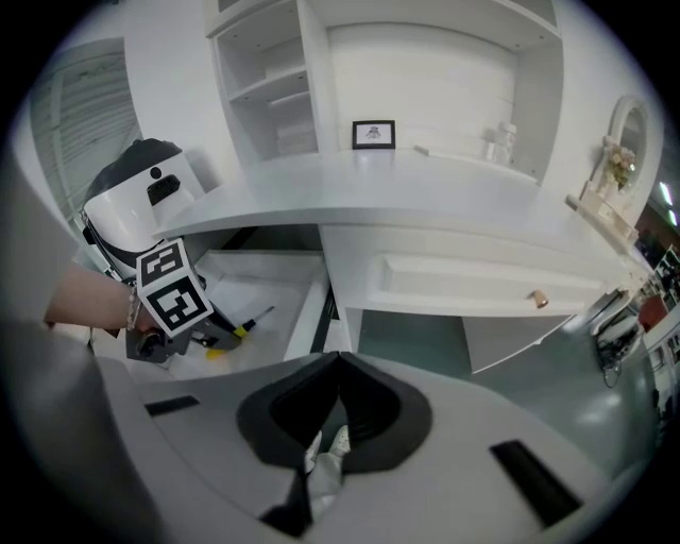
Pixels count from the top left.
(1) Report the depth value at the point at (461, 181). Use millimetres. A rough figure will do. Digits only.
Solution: 170
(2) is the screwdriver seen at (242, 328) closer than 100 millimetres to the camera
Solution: no
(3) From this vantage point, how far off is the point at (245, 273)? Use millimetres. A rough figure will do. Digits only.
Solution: 357
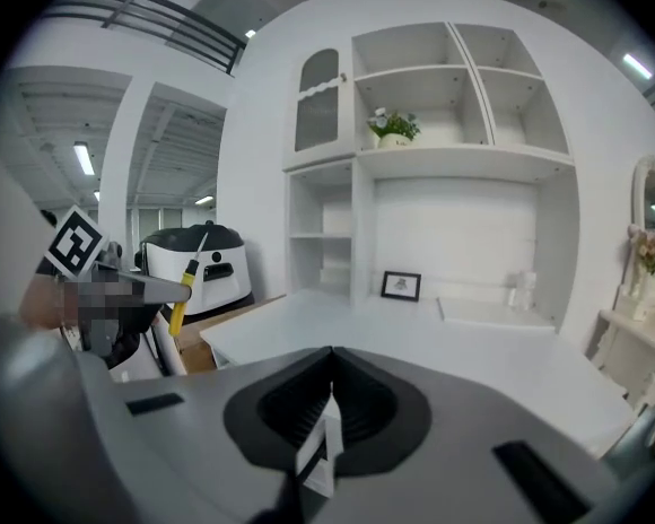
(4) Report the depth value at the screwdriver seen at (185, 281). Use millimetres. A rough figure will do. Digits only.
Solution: 201
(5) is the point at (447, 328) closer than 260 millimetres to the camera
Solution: no
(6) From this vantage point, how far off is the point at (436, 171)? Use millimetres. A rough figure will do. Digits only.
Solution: 504
